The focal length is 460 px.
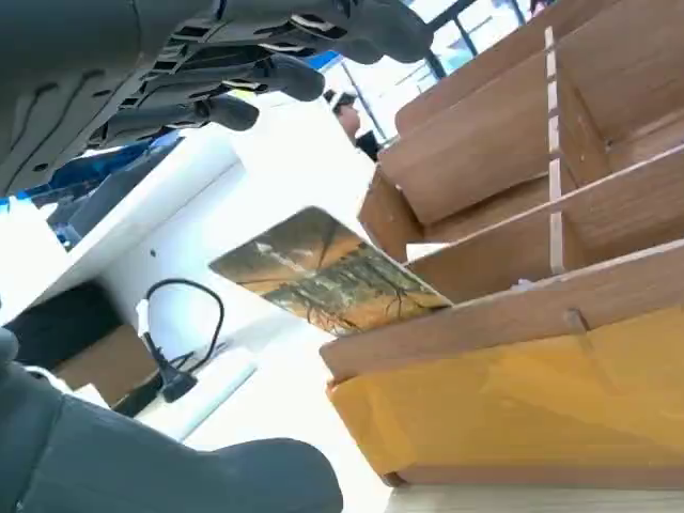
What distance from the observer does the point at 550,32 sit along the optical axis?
21.0cm

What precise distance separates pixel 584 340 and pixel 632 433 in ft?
0.100

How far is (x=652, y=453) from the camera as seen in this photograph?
4.86 inches

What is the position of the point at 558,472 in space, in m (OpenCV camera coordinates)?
(0.066, 0.067, 0.142)

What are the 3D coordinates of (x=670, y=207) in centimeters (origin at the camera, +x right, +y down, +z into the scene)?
(8.6, -1.3, 12.3)

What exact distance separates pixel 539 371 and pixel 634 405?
23 mm

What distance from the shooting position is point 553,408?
0.132 metres

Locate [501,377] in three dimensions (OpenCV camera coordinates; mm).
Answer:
(47, 36, 136)

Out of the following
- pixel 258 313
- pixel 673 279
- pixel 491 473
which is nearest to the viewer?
pixel 673 279

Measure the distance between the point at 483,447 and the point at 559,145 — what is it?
10.2cm

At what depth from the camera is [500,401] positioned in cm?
14.1

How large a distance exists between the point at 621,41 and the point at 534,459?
0.168 meters

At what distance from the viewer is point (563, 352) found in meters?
0.123

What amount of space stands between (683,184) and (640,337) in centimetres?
4.1

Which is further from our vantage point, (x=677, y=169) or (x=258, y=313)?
(x=258, y=313)

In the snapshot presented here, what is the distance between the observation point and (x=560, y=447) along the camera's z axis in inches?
5.41

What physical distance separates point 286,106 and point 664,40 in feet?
1.301

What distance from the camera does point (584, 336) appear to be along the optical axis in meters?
0.118

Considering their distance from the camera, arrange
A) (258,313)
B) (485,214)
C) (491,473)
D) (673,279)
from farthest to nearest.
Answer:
(258,313) → (485,214) → (491,473) → (673,279)

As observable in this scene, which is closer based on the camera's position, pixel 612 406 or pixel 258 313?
pixel 612 406

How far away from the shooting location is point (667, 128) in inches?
7.78

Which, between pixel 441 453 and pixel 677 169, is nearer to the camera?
pixel 677 169

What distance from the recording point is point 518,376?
133 millimetres
